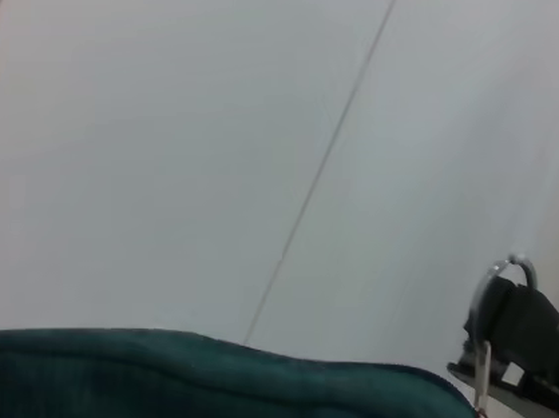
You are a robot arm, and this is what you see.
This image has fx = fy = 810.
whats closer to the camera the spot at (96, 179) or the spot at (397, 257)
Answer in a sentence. Pretty sure it's the spot at (96, 179).
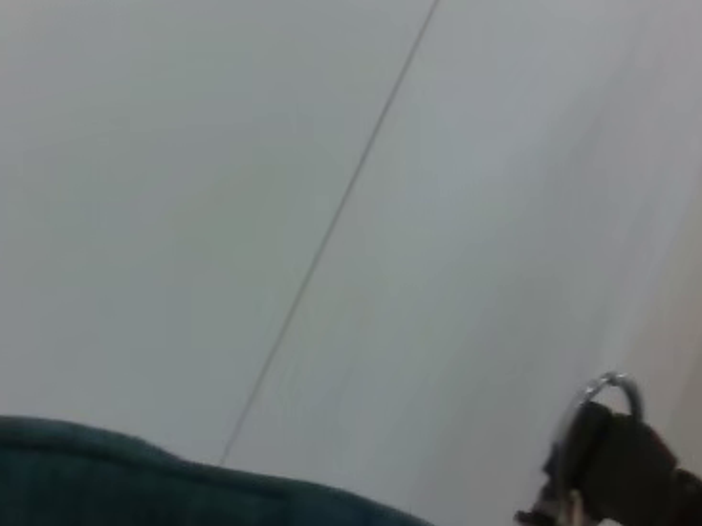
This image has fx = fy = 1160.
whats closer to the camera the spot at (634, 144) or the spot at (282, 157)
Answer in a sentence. Pretty sure it's the spot at (282, 157).
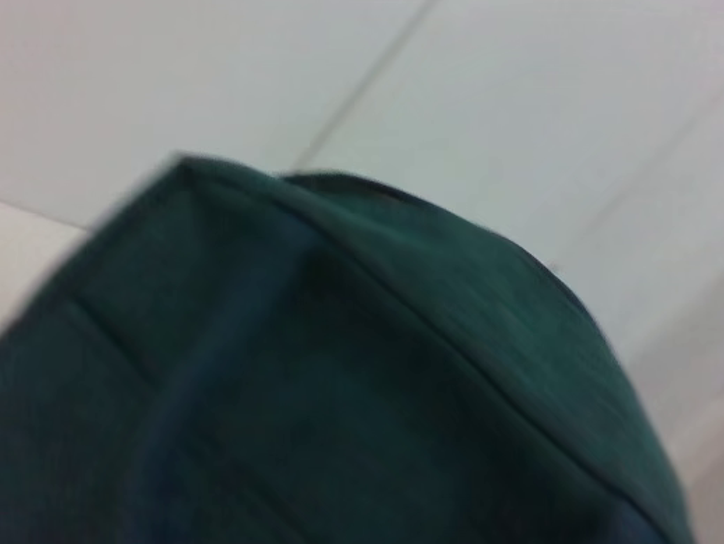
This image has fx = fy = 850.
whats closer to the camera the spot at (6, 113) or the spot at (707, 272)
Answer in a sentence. Pretty sure it's the spot at (6, 113).
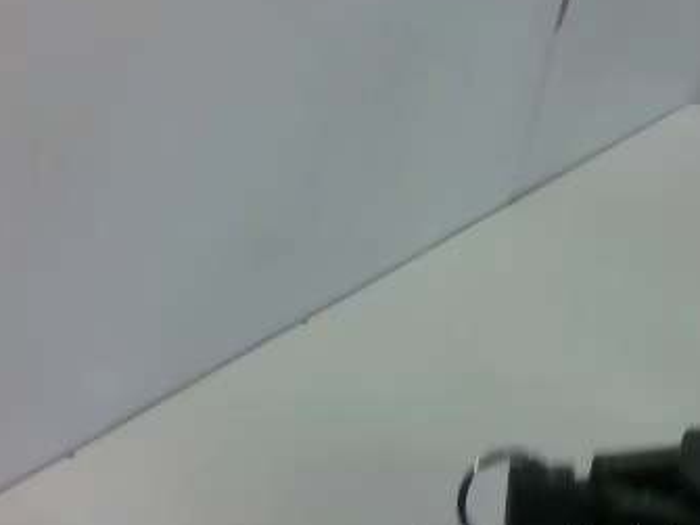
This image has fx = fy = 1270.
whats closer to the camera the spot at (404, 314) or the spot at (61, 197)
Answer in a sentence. Pretty sure it's the spot at (61, 197).
